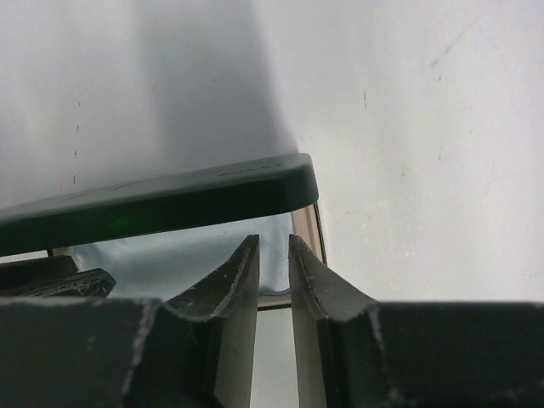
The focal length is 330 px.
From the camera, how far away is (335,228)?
0.19 meters

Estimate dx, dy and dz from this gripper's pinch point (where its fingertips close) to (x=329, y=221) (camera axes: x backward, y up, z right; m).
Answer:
(-0.041, 0.008, 0.032)

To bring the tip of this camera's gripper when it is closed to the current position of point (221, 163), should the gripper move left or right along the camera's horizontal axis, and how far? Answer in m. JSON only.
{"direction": "left", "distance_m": 0.030}

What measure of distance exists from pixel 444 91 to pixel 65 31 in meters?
0.22

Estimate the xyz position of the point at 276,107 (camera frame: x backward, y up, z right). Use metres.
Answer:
(-0.185, 0.055, 0.000)

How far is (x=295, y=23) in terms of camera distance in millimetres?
178

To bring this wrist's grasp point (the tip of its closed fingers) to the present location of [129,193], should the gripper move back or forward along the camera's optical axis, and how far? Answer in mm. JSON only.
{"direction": "back", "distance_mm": 20}

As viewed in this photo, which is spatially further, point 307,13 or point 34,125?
point 34,125

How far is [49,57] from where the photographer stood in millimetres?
195

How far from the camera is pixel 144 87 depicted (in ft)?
0.63

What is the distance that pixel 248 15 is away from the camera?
180 millimetres

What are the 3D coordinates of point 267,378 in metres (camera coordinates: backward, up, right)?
(-0.208, -0.109, -0.005)

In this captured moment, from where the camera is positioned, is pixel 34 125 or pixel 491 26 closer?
pixel 491 26

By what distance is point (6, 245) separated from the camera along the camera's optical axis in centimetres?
12.1

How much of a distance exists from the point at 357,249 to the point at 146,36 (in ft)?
0.56

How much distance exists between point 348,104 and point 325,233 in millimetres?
73

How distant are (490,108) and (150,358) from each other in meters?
0.20

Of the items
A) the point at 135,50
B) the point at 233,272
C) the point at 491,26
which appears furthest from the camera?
the point at 135,50

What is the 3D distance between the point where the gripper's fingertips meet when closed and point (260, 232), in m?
0.05

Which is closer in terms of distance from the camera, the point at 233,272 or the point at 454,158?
the point at 233,272

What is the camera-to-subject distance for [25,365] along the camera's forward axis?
31 mm

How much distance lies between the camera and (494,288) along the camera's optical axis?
0.606 ft

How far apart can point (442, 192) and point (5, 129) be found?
264 millimetres

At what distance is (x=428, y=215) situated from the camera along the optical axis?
18.4 centimetres

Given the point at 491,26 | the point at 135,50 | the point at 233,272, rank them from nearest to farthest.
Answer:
the point at 233,272 < the point at 491,26 < the point at 135,50

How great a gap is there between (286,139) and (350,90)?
44 mm

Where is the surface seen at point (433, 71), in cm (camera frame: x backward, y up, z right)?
(-17.4, 7.1, 8.3)
